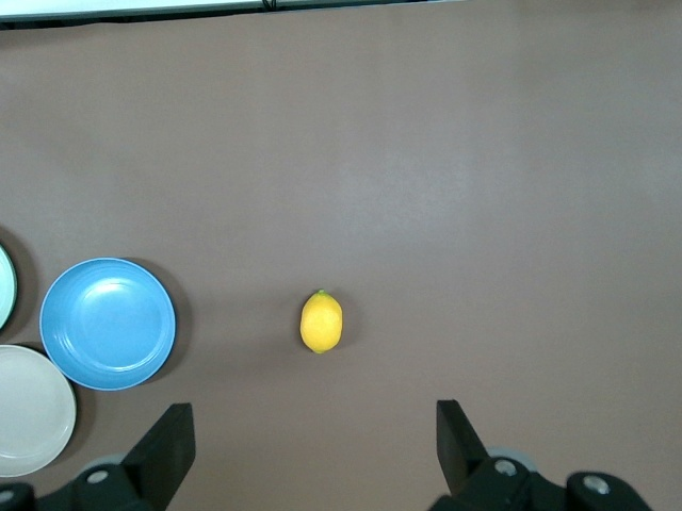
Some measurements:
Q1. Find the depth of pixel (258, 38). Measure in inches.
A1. around 24.1 in

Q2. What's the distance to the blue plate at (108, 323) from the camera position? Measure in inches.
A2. around 24.5 in

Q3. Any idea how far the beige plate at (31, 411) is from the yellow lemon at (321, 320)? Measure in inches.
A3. around 18.5 in

